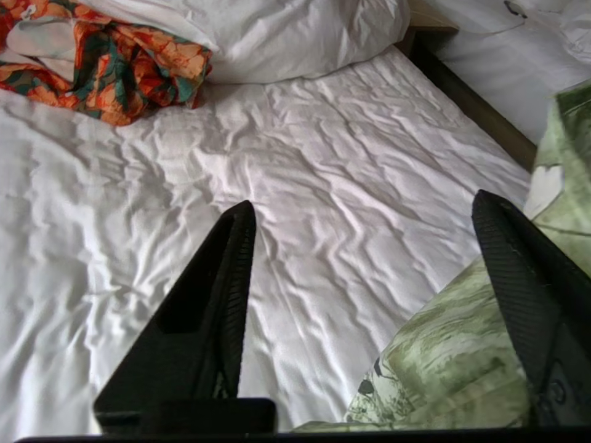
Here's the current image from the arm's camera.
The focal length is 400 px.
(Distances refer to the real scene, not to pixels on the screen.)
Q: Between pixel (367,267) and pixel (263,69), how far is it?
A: 0.543 m
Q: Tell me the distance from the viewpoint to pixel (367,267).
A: 0.567 m
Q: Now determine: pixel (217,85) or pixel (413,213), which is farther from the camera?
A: pixel (217,85)
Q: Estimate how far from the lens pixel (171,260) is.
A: 0.550 m
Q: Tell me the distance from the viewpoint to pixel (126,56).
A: 0.735 m
